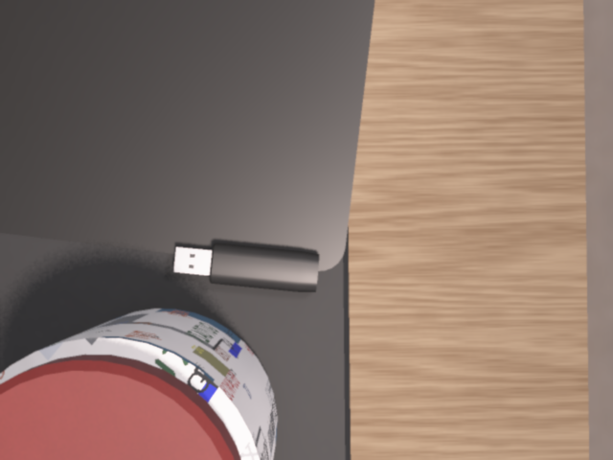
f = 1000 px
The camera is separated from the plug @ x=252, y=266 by 322 millimetres.
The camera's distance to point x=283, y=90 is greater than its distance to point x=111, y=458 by 124 millimetres.
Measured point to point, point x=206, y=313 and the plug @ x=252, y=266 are 25 millimetres apart.
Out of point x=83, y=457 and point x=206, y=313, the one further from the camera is point x=206, y=313.
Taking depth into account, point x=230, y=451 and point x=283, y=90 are 154 millimetres apart.
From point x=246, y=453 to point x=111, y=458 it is 33 millimetres.
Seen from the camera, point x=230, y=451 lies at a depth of 212 millimetres.
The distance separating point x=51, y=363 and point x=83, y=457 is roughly 21 millimetres.
